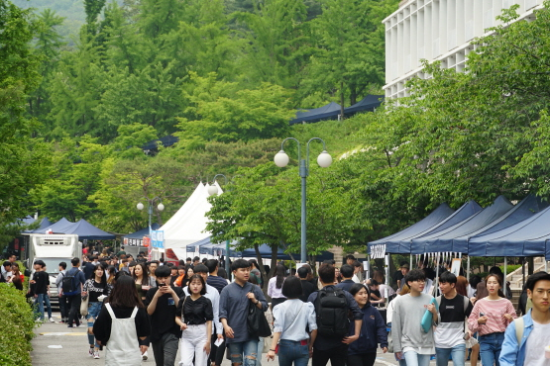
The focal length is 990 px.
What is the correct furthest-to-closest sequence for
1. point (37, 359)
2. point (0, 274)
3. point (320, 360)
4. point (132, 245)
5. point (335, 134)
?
point (335, 134) → point (132, 245) → point (0, 274) → point (37, 359) → point (320, 360)

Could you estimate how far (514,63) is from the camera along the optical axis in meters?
22.4

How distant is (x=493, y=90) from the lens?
75.3 feet

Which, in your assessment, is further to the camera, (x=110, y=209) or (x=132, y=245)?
(x=110, y=209)

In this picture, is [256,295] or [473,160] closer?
[256,295]

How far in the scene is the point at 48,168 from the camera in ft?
104

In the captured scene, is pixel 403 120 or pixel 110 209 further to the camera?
pixel 110 209

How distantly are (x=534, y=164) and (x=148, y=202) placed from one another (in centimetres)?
4496

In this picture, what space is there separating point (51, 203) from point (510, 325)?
64650mm

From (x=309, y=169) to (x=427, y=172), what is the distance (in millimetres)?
10408

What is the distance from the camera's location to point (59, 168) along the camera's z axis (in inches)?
2646

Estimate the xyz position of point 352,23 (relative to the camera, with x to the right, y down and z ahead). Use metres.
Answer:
(5.93, -12.28, 76.45)

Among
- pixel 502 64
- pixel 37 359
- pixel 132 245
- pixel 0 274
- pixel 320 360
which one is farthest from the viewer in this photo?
pixel 132 245

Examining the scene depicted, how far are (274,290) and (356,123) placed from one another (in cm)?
4404

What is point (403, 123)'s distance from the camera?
29.3 meters

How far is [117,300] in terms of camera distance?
9.97 m

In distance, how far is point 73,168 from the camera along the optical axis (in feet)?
228

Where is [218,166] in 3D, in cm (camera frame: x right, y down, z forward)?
(-353, -102, 6227)

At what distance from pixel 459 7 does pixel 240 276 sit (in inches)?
1528

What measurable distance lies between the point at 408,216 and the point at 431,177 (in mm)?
3455

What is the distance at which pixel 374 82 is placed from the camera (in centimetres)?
7665

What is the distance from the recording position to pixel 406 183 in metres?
27.4

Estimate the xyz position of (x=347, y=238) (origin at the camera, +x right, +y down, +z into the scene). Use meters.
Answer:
(2.52, 1.95, 34.55)
